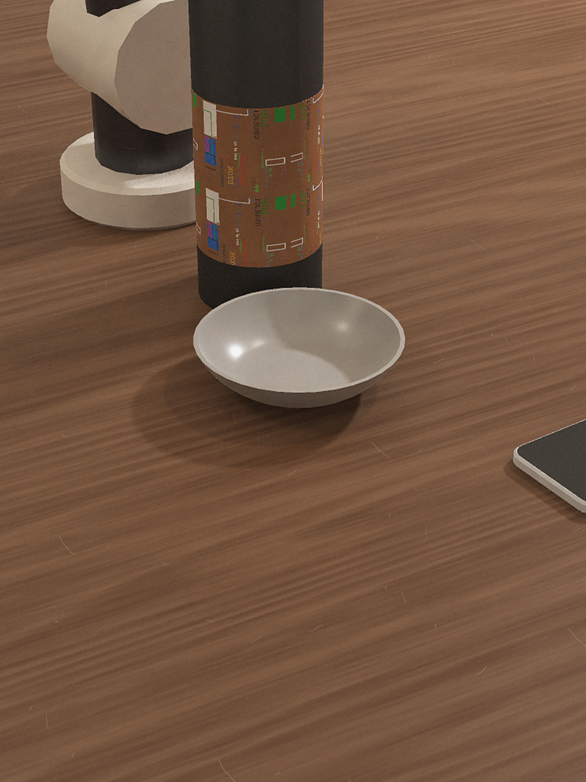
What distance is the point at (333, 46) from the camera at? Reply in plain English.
It's about 5.5 ft away.
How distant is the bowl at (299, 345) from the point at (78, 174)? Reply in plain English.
Close to 0.9 ft.
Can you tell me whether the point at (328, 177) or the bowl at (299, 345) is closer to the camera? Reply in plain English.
The bowl at (299, 345) is closer.
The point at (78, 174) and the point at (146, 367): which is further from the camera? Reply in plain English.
My answer is the point at (78, 174).
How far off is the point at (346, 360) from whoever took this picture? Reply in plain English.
Depth: 3.8 ft.
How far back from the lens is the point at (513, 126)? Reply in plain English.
Maybe 4.9 ft.
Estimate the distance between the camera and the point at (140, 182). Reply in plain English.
It's roughly 4.4 ft from the lens.
